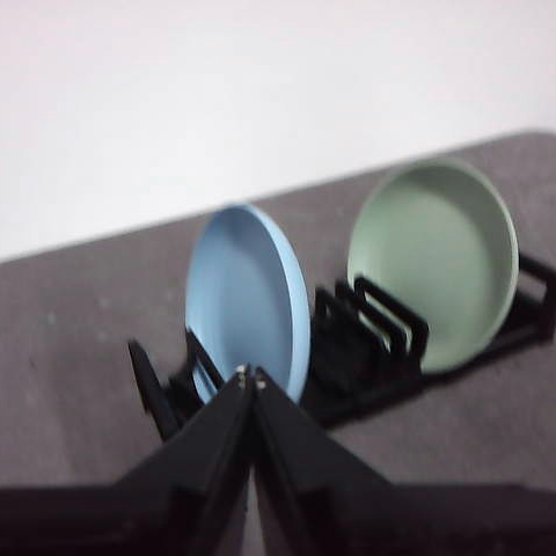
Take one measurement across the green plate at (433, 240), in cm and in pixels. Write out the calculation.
Physical span ≈ 18.3 cm
Opposite edges: (381, 185), (499, 328)
Apparent span = √((499 − 381)² + (328 − 185)²) = 185 px
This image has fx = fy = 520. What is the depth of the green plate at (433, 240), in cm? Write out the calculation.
Distance from the camera = focal length × physical span / apparent span = 520 × 18.3 / 185 = 51.4 cm
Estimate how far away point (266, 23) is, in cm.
75.9
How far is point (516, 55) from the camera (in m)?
0.96
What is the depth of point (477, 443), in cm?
43.5
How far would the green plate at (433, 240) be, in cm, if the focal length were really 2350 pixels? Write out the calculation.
Distance from the camera = focal length × physical span / apparent span = 2350 × 18.3 / 185 = 232.5 cm
